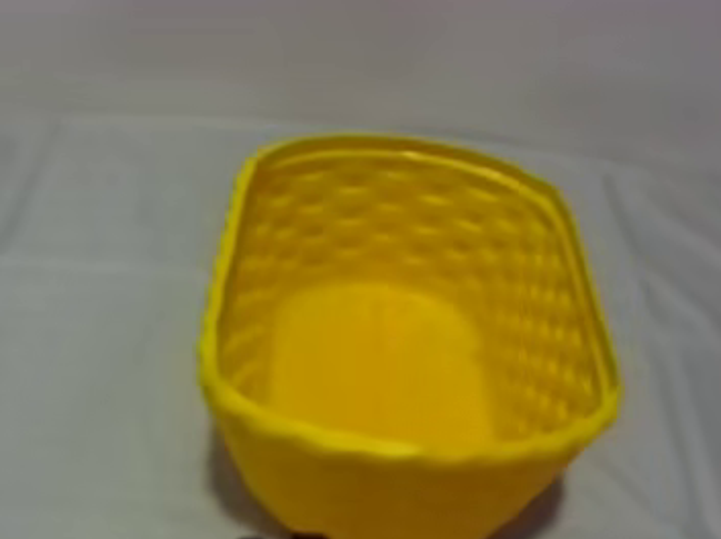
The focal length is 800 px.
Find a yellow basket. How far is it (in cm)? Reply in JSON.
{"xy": [411, 370], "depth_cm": 45.7}
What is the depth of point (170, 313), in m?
0.48
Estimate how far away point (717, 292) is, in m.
0.53
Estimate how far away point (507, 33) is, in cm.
57.6
